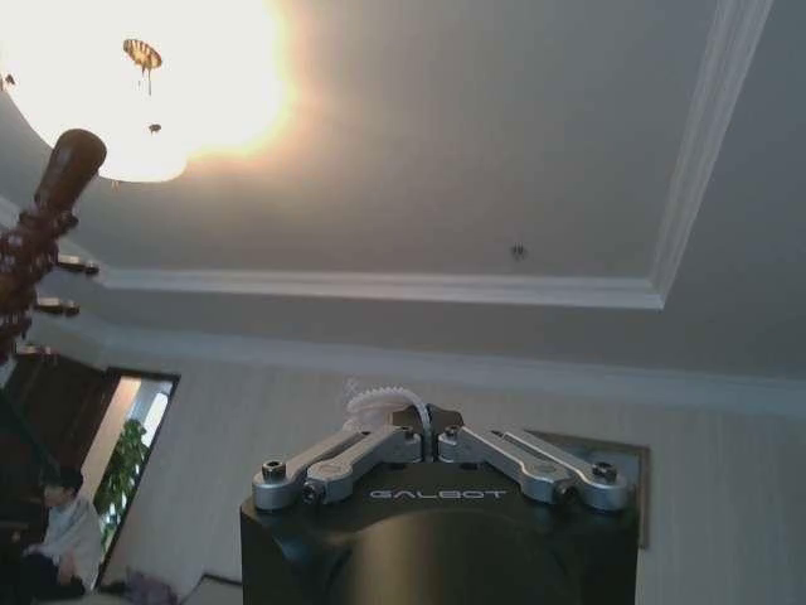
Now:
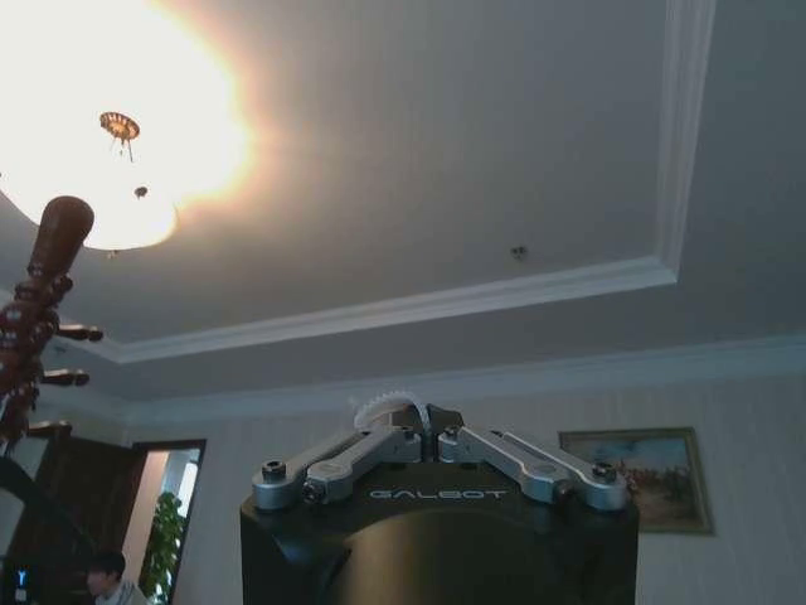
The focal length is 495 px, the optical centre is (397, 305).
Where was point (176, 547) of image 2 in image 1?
[135, 473]
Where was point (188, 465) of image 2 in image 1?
[158, 396]
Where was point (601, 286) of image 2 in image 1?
[590, 299]
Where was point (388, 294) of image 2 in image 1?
[382, 268]
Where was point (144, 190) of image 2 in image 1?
[157, 127]
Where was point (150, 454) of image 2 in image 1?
[122, 380]
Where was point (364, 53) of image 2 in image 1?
[401, 29]
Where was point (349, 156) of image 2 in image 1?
[368, 128]
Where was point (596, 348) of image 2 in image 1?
[573, 356]
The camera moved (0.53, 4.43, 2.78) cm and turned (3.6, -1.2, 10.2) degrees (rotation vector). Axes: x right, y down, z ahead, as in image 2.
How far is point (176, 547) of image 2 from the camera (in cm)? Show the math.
In image 1: (135, 473)
Lens distortion: small
Without the rotation = (135, 473) rotated by (-3.6, 1.2, -10.2) degrees = (178, 550)
Parallax in y = 550 - 547 = 3 px, too small to triangulate
Depth by eye ≈ 421.8 cm
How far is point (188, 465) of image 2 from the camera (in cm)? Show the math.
In image 1: (158, 396)
Lens distortion: small
Without the rotation = (158, 396) rotated by (-3.6, 1.2, -10.2) degrees = (190, 468)
Parallax in y = 468 - 465 = 3 px, too small to triangulate
Depth by eye ≈ 454.7 cm
